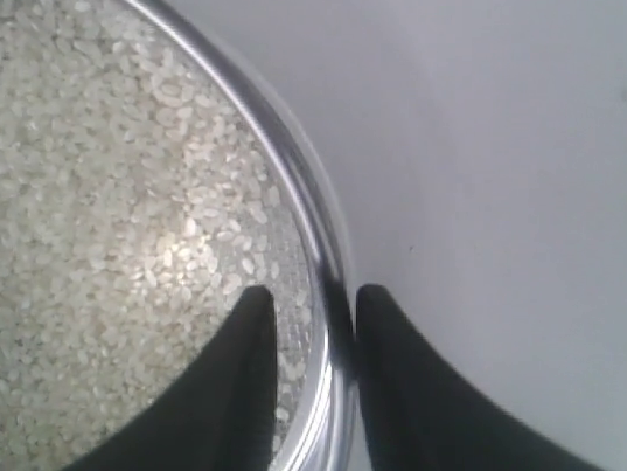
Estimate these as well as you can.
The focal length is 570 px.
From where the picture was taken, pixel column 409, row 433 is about 8 centimetres away.
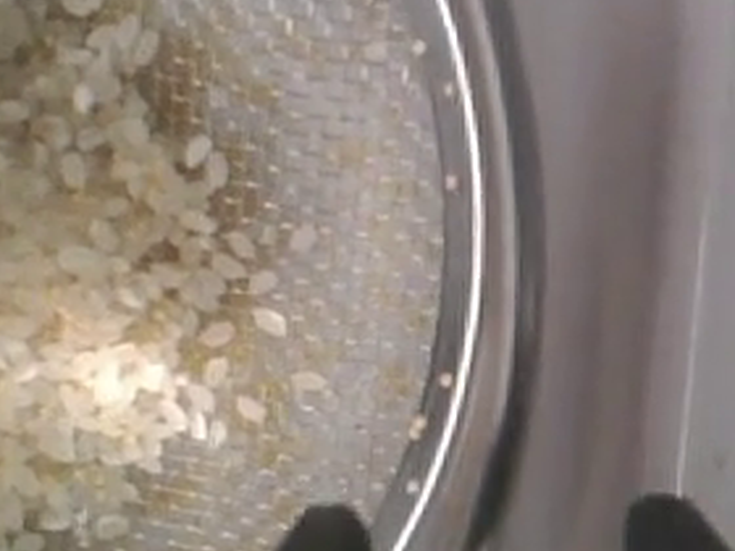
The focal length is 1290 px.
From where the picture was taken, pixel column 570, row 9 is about 18 centimetres away.
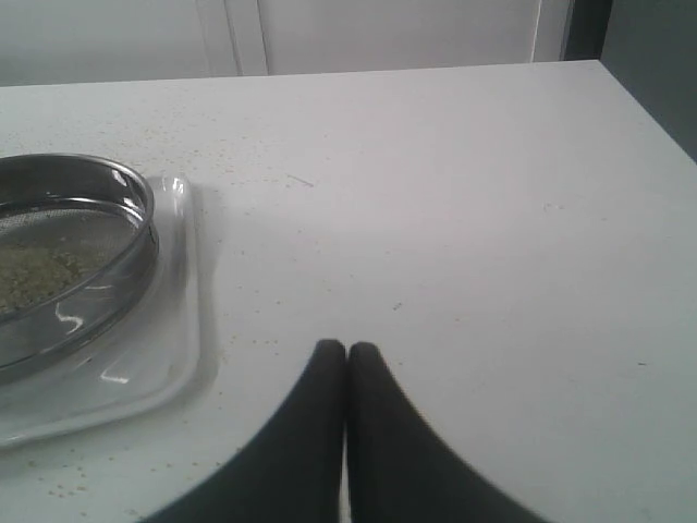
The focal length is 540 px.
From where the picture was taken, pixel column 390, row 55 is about 84 centimetres away.
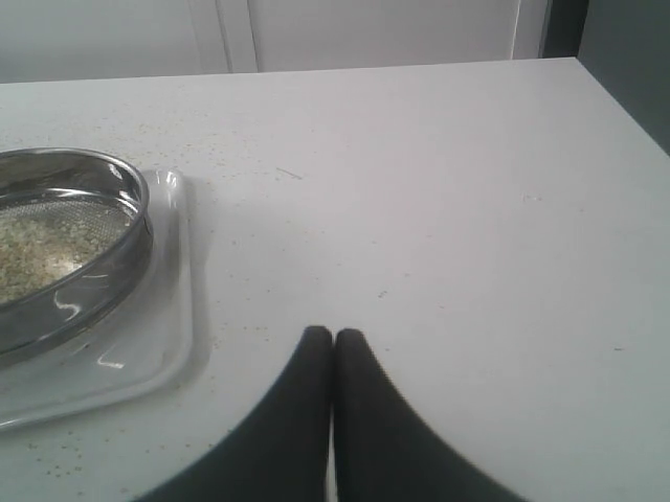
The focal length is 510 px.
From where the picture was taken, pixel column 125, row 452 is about 27 centimetres away.
